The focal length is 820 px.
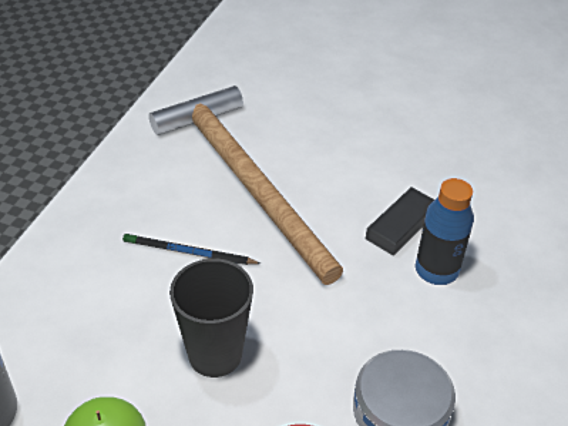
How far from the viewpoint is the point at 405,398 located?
0.678m

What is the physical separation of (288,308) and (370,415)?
154 mm

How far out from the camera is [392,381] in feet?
2.262

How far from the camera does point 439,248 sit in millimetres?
775

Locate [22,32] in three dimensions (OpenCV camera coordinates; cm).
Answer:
(-84.5, -58.4, 269.5)

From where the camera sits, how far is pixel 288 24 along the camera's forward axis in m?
1.131

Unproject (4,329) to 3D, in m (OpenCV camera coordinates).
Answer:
(-0.255, 0.107, 0.760)

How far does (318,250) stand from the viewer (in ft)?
2.642

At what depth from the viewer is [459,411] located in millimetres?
711

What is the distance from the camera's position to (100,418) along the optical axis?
627 millimetres

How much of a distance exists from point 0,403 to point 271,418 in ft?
0.720

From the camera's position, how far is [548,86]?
1.051 metres
